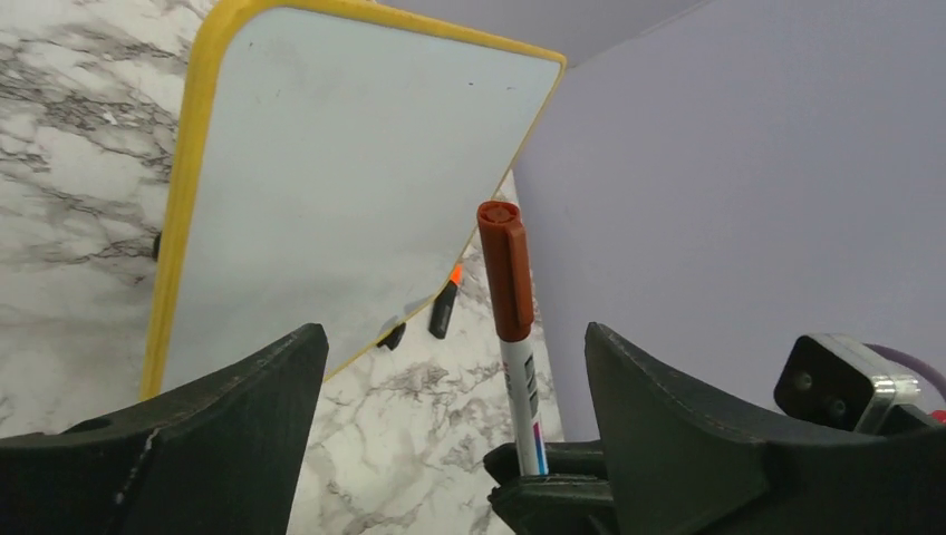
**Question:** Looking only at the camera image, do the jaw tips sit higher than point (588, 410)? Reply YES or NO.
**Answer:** YES

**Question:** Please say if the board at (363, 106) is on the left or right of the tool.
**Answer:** left

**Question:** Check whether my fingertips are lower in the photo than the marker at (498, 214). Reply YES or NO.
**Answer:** YES

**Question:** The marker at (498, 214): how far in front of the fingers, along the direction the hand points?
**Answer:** 0.4 in

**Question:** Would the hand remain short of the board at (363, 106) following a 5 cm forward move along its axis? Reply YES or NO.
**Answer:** YES

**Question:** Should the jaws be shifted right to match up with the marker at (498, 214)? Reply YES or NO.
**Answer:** YES

